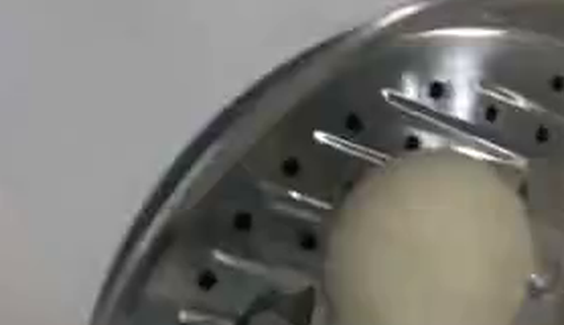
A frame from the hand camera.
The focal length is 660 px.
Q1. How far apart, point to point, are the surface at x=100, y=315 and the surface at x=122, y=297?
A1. 0.9 cm

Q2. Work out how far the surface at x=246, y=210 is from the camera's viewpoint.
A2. 23.5 cm

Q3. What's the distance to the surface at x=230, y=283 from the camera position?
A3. 23.5 cm

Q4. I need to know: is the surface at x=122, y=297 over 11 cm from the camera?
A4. yes

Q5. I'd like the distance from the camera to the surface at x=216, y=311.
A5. 23.4 cm

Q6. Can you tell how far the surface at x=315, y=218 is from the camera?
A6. 23.9 cm

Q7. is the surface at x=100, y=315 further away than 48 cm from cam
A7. no

